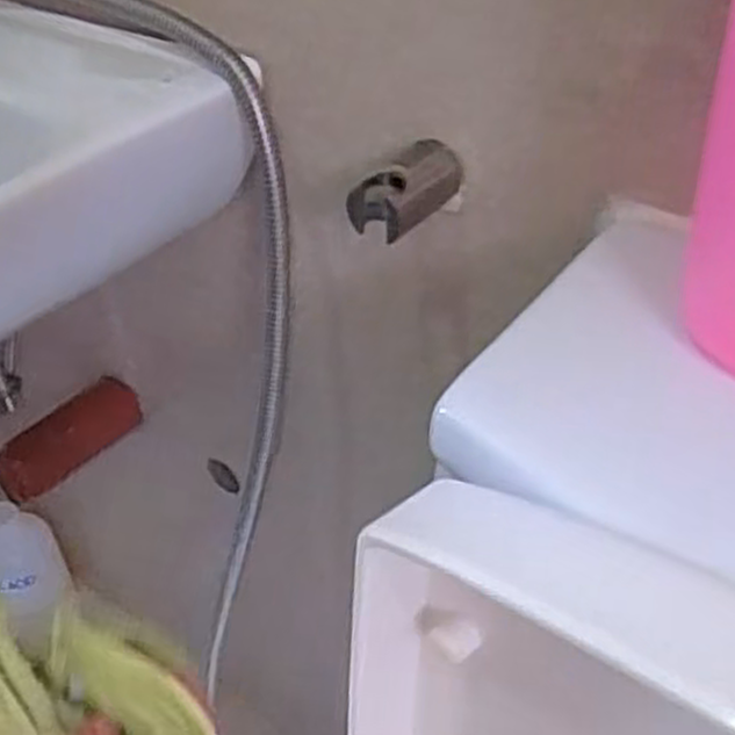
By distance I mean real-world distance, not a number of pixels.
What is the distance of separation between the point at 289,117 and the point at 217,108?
45 millimetres

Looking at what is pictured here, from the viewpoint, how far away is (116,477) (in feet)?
2.878

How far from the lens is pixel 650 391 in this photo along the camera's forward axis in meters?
0.318

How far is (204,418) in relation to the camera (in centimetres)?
79.8

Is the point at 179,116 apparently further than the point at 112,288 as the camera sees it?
No

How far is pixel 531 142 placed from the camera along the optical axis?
43.3cm

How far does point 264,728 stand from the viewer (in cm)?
100.2

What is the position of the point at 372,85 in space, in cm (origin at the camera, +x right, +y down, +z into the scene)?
(0.2, -14.4, 46.9)

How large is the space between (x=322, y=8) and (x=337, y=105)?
0.164 feet

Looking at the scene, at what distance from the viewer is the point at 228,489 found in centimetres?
82.4

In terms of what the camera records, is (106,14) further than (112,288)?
No

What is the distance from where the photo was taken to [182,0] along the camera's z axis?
0.524 metres

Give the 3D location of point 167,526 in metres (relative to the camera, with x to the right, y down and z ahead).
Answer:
(-0.189, 0.151, 0.870)

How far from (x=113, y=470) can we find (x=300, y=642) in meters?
0.239

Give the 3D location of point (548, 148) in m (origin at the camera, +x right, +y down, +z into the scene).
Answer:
(0.084, -0.102, 0.428)

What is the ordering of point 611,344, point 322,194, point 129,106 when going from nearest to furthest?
point 611,344 < point 129,106 < point 322,194

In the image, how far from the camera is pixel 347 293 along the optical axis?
1.857 ft

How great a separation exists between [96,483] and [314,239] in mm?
443

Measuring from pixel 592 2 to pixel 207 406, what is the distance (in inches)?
19.93

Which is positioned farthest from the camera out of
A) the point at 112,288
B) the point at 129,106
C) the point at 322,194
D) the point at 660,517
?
the point at 112,288

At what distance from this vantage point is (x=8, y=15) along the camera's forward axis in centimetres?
59.4

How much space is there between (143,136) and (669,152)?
0.250 meters

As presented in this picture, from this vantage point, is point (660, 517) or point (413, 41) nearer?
point (660, 517)
